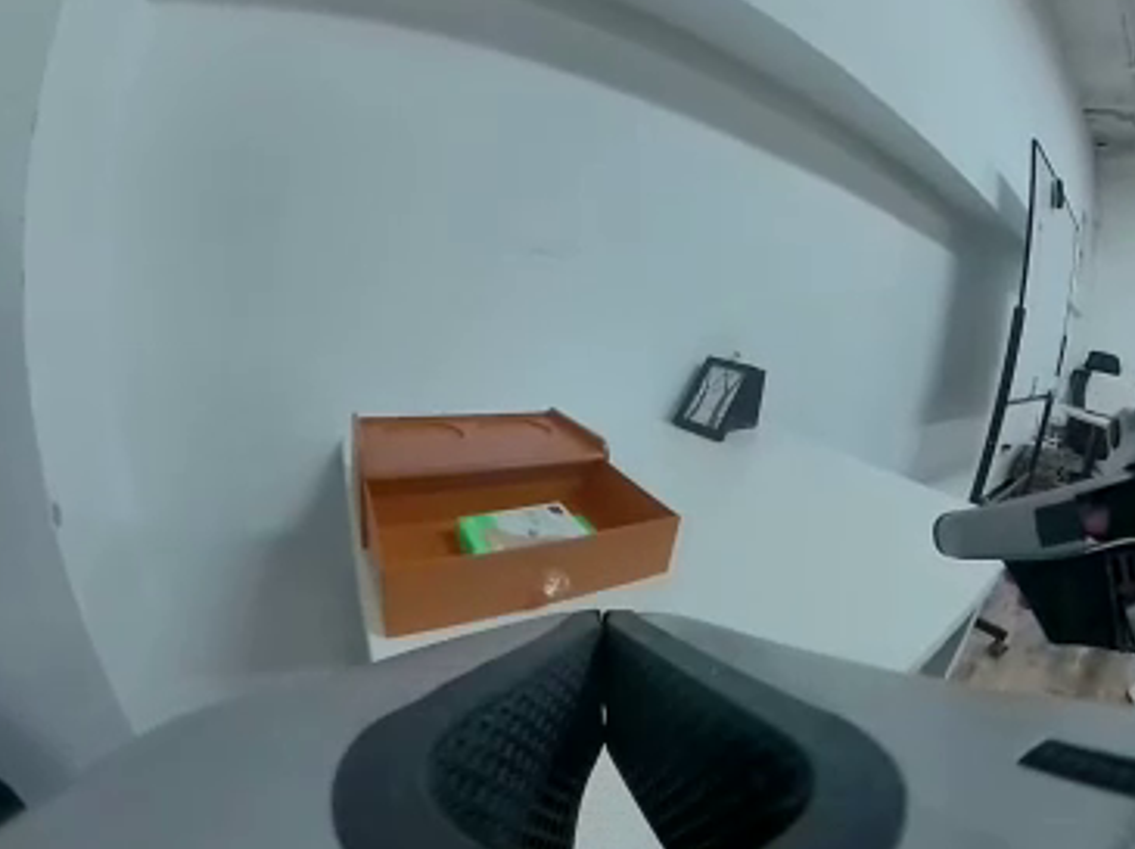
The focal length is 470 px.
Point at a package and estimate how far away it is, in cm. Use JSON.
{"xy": [520, 520], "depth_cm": 45.7}
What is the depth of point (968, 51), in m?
1.235
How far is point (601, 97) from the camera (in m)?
0.767
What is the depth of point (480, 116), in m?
0.672
